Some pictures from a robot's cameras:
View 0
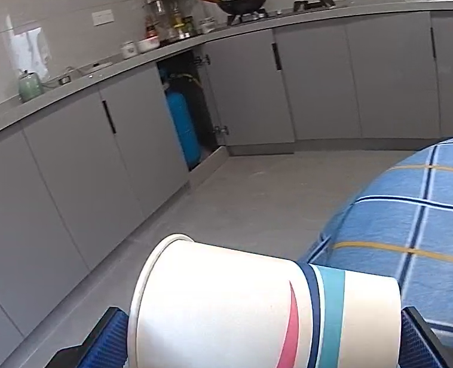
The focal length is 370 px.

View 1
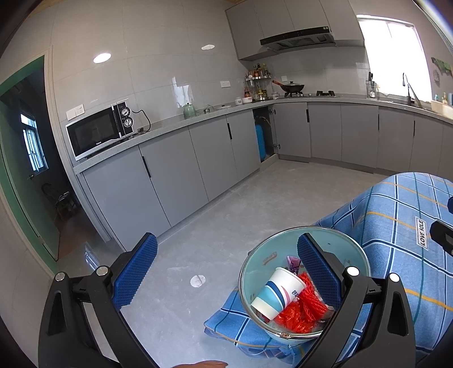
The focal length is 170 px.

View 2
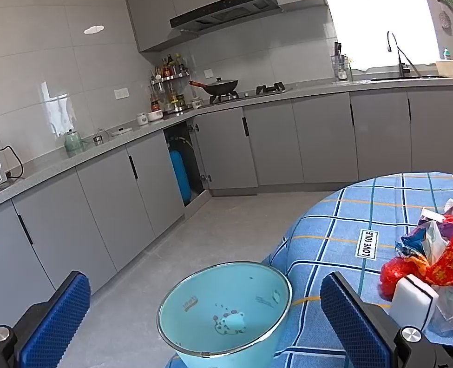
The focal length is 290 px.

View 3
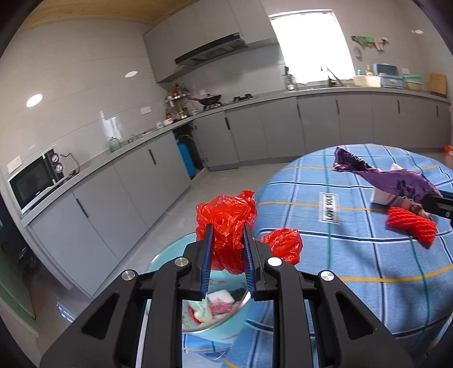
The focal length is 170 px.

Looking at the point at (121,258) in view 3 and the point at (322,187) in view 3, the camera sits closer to the point at (322,187) in view 3.
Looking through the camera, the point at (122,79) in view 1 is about 120 centimeters away.
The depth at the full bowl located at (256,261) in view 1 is 31 centimeters.
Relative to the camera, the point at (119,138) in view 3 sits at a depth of 171 centimeters.
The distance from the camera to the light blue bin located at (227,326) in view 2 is 57 centimeters.
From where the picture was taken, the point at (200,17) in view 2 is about 213 centimeters away.
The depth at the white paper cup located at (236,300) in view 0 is 11 centimeters.
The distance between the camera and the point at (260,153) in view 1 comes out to 211 centimeters.
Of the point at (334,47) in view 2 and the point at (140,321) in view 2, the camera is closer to the point at (140,321) in view 2.
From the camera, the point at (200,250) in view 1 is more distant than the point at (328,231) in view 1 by 85 centimeters.
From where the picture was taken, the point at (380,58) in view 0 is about 167 centimeters away.
